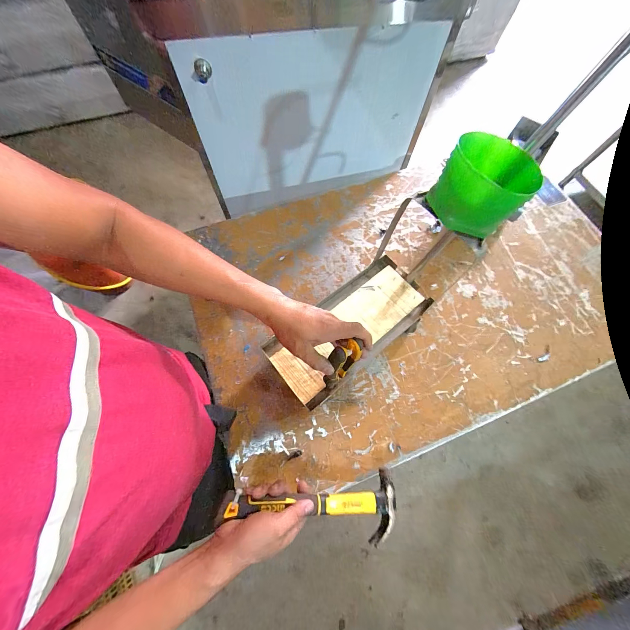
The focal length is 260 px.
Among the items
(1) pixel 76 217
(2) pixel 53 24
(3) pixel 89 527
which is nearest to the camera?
(3) pixel 89 527

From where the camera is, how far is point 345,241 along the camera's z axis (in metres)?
0.765

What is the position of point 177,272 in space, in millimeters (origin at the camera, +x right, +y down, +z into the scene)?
(-186, -58, 358)

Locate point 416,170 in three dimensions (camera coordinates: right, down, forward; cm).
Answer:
(33.9, -48.1, 88.1)

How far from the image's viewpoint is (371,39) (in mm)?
557

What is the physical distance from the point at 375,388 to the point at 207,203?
1850 mm

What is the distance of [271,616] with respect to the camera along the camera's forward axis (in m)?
1.085

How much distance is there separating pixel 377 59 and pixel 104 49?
1.246m

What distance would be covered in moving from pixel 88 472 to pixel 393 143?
97.8 cm

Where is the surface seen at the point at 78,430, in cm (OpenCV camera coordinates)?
(-19.9, 9.7, 22.3)

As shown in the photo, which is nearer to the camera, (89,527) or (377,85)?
(89,527)

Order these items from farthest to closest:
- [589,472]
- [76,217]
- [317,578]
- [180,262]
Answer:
[589,472]
[317,578]
[180,262]
[76,217]

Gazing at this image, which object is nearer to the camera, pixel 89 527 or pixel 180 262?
pixel 89 527

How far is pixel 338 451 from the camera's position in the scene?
1.898 ft

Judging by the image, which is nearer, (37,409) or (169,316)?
(37,409)

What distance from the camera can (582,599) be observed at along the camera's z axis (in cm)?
110.5

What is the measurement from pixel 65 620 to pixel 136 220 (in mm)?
414

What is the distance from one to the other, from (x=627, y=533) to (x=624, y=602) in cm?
25.5

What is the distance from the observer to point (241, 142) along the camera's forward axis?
2.511 ft

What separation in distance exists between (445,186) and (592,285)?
67.8cm

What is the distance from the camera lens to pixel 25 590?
18.5cm

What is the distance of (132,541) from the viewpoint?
0.278 metres

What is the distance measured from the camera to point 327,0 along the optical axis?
0.487 m
